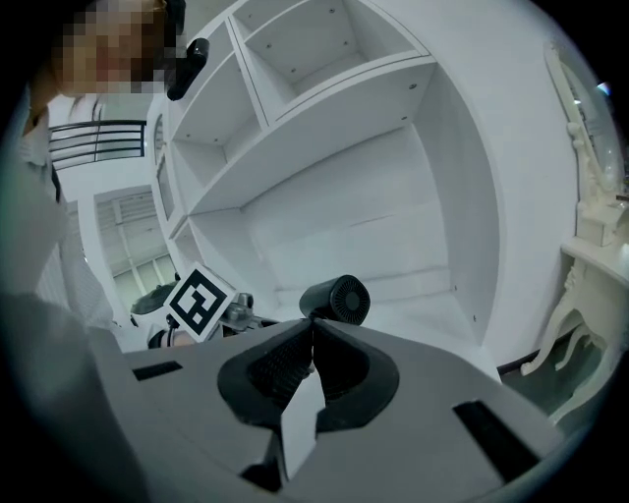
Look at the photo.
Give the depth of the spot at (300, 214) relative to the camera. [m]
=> ~0.514 metres
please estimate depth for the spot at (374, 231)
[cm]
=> ~43.4 centimetres
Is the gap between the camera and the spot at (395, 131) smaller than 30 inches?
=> Yes
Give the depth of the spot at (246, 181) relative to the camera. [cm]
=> ~36.7 centimetres
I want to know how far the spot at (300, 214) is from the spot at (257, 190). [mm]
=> ~173 millimetres
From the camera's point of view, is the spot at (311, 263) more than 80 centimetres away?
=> No
